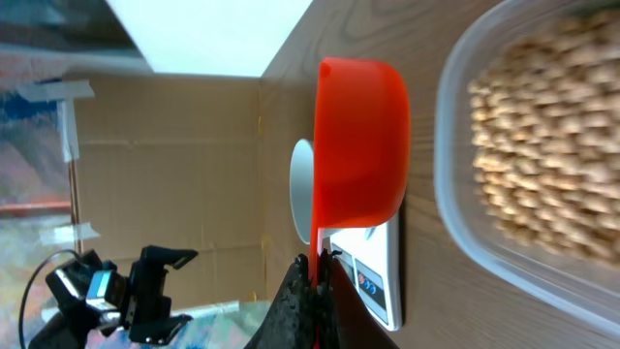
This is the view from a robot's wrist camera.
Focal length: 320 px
Prompt: gripper pushed 0.09 m where it points... still short of the scale at x=366, y=245? Reply YES or NO.
Response: YES

Prompt: Lateral offset direction of the scale at x=366, y=245 relative to the TCP: left or right?
Response: right

